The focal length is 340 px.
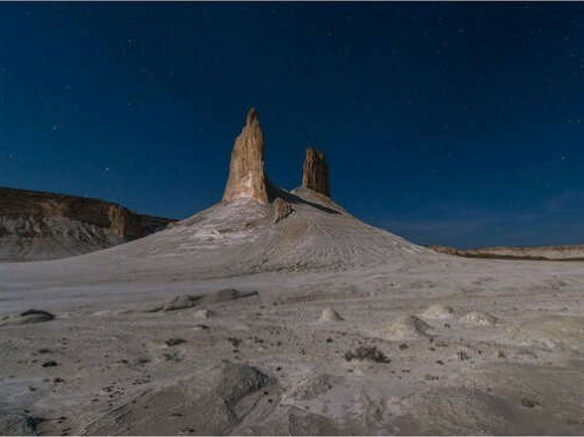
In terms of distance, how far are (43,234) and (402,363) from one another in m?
61.6

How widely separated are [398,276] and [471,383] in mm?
17162

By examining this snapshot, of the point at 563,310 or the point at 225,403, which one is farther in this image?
the point at 563,310

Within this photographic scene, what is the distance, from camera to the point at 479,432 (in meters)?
4.79

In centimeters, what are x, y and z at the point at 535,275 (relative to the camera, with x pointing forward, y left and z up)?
(2236, -1596, -374)

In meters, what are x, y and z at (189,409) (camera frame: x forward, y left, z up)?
(5.47, 1.65, -3.07)

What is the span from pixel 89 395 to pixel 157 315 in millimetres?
7200

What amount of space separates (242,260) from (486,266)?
777 inches

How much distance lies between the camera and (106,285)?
69.6 ft

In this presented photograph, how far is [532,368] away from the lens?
7102 mm

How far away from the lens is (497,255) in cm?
5903

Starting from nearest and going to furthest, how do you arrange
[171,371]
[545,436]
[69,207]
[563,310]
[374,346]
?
[545,436]
[171,371]
[374,346]
[563,310]
[69,207]

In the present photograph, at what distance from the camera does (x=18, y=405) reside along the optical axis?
576 centimetres

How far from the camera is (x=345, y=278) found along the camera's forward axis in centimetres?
2241

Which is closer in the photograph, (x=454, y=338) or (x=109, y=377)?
(x=109, y=377)

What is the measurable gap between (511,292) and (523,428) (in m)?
14.7

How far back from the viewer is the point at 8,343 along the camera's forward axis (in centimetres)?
928

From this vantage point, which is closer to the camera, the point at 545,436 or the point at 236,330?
the point at 545,436

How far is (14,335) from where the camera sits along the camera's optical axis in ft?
33.3

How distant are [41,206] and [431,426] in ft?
237

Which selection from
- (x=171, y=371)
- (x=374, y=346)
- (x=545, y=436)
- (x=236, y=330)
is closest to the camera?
(x=545, y=436)

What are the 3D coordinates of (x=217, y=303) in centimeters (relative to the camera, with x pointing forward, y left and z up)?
(1550, 338, -387)

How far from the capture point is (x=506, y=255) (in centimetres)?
6102
